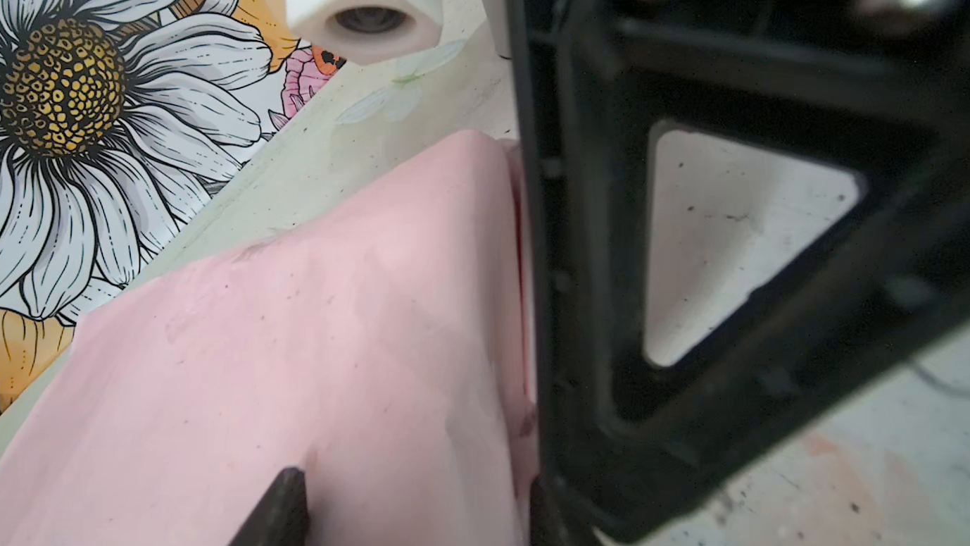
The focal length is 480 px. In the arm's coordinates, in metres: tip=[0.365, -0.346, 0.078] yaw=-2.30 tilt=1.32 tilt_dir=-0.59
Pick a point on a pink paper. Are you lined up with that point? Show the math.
Pink paper: at (328, 349)
Spot straight below the gripper: (412, 501)
Error right in the image ≈ -0.017 m
Error up in the image ≈ 0.031 m
Image right, in the arm's axes = (cos(yaw), sin(yaw)) = (cos(-2.30), sin(-2.30)) = (-0.666, -0.746)
Image up, in the arm's axes = (-sin(yaw), cos(yaw)) = (0.746, -0.666)
Move = error right × image right + error up × image up = -0.017 × (-0.666, -0.746) + 0.031 × (0.746, -0.666) = (0.034, -0.008) m
New position = tip + move = (0.365, -0.346) + (0.034, -0.008) = (0.399, -0.354) m
Length of the move = √(0.034² + (-0.008)²) = 0.035 m
Lined up (within 0.02 m)? 0.035 ≥ 0.02, so no
